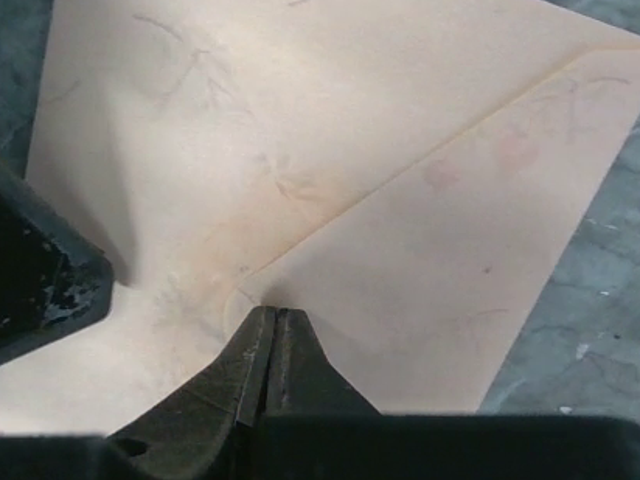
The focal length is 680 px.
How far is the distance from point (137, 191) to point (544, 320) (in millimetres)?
95

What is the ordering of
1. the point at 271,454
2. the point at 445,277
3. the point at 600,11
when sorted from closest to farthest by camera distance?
the point at 271,454 < the point at 600,11 < the point at 445,277

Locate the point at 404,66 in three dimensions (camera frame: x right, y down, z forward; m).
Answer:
(0.016, -0.033, 0.129)

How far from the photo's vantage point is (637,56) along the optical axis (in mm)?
127

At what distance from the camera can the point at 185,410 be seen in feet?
0.28

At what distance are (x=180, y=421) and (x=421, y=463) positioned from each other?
0.06 metres

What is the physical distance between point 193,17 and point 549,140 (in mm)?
73

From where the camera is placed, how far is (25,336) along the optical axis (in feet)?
0.39

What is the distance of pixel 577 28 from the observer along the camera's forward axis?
0.415 feet

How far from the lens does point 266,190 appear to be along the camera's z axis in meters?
0.14

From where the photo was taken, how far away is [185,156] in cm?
13.5

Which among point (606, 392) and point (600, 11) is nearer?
point (600, 11)

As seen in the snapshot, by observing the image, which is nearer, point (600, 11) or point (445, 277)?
point (600, 11)

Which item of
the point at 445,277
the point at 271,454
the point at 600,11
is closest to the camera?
the point at 271,454

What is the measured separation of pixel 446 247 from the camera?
0.14m

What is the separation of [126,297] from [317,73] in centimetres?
6.5

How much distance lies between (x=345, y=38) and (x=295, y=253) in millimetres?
46

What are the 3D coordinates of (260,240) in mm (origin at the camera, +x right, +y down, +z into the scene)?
(-13, 0, 143)

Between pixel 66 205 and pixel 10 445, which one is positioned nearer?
pixel 10 445

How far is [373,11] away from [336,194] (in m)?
0.04

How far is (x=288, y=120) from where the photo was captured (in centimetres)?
13.2

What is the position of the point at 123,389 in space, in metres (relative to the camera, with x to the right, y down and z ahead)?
(-0.047, 0.036, 0.160)

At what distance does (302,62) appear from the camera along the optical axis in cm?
12.8
